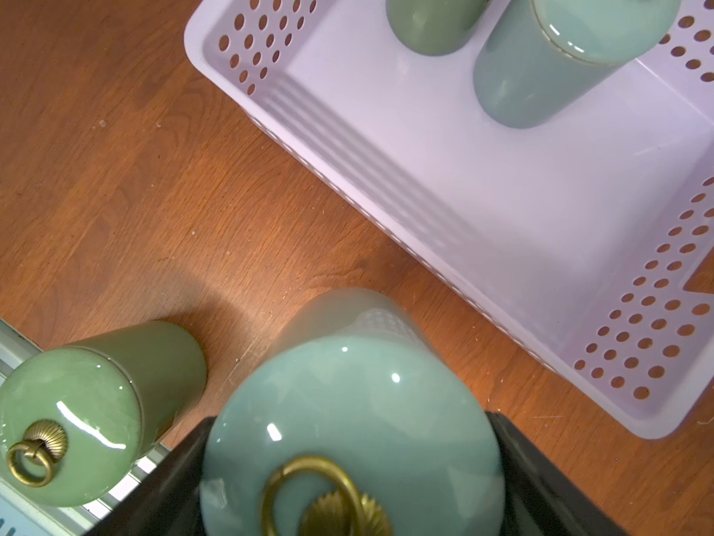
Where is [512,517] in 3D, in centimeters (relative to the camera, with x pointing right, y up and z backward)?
(4.1, -6.1, -8.0)

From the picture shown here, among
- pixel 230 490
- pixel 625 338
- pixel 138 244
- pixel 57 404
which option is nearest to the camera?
pixel 230 490

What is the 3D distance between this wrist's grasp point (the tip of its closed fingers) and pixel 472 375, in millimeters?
182

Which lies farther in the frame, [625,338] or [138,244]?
[138,244]

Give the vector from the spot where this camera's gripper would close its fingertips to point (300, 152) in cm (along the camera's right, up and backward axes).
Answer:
(-3.0, 10.7, -6.6)

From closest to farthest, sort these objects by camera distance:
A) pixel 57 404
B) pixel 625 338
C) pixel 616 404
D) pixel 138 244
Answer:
pixel 57 404 < pixel 616 404 < pixel 625 338 < pixel 138 244

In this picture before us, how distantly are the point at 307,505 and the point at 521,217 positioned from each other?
246mm

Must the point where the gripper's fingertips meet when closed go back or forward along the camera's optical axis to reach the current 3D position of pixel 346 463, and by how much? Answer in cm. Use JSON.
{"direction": "back", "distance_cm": 2.7}

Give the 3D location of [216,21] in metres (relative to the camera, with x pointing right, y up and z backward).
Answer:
(-0.076, 0.125, -0.161)

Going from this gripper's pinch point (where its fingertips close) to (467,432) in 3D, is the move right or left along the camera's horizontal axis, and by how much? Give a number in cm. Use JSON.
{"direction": "right", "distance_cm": 2.7}

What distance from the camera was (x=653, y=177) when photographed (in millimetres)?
247

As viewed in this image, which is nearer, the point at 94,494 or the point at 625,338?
the point at 94,494

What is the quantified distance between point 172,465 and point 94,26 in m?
0.318

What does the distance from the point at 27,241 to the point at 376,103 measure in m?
0.294

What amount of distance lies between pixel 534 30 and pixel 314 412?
0.216 meters

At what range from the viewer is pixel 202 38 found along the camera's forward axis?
0.522 ft

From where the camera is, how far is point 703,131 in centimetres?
24.7

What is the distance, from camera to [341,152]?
24.1 cm

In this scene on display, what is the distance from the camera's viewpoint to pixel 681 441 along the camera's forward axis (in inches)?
10.00

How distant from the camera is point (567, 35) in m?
0.160

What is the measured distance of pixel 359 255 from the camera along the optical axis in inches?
9.60

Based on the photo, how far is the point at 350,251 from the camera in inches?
9.58

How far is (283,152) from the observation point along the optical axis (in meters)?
0.240

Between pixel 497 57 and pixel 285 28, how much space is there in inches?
5.86

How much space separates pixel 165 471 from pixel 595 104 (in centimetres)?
34.3

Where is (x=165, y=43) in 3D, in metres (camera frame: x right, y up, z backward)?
(-0.152, 0.166, -0.235)
